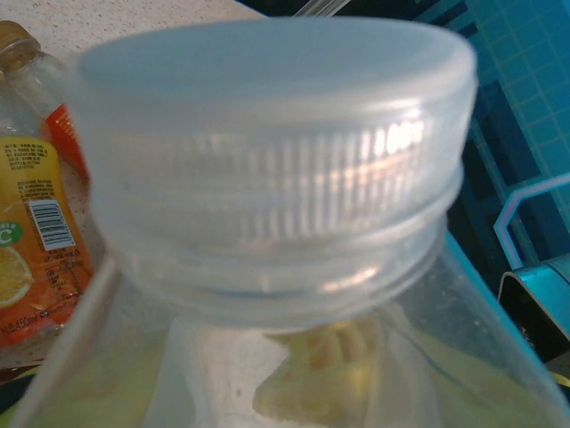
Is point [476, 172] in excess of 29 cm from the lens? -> Yes.
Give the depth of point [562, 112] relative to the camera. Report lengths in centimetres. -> Roughly 53 cm from the viewpoint.
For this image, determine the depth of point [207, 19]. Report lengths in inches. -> About 21 in.
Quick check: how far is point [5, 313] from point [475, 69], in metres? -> It's about 0.69 m.
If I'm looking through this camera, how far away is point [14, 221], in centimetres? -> Around 20 cm.
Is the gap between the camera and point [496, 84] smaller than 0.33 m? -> No.
